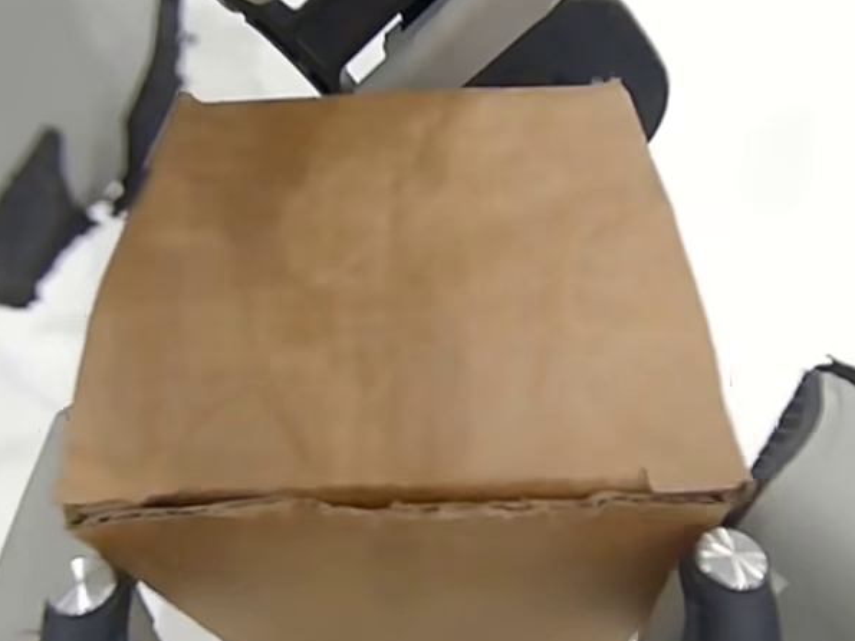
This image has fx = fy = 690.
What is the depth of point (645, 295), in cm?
8.7
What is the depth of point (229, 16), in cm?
28.0
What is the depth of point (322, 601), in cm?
10.5
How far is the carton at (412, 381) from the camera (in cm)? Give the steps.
Actual span: about 7.9 cm
Opposite edges: (73, 393), (719, 371)
Apparent span = sqrt((719 - 73)^2 + (393 - 371)^2) = 646 px
Distance = focal length * actual span / apparent span = 690 * 7.9 / 646 = 8.4 cm
